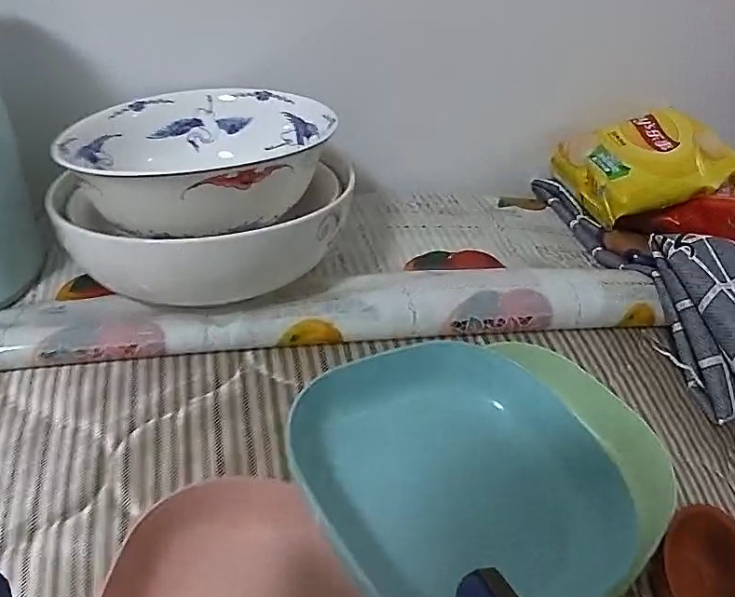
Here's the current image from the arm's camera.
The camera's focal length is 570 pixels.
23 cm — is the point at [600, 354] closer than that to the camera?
No
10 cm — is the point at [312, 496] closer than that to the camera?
No
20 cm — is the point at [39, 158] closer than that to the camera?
No
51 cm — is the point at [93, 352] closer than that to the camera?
Yes
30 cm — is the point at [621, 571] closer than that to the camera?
Yes
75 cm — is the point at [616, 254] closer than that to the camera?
Yes
